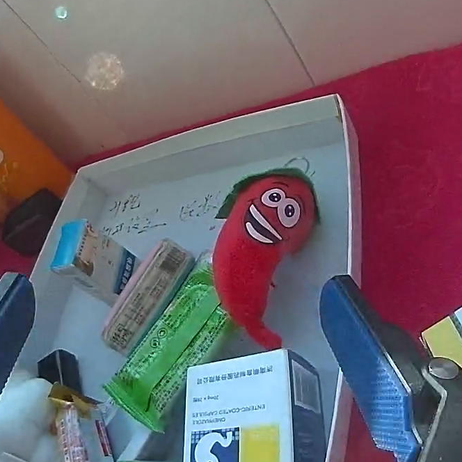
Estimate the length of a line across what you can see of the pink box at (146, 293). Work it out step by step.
True size ≈ 7.4 cm
Opposite edges: (108, 346), (181, 247)
Size in the image = √((181 − 108)² + (346 − 247)²) = 123 px
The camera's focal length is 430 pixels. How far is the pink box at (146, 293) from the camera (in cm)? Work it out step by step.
Depth = focal length × true size ÷ size in the image = 430 × 7.4 ÷ 123 = 25.9 cm
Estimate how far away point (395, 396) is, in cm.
6.7
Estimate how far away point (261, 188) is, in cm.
23.4
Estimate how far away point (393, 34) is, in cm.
28.7
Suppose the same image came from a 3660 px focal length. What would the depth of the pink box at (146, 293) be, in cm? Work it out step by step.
Depth = focal length × true size ÷ size in the image = 3660 × 7.4 ÷ 123 = 220.2 cm
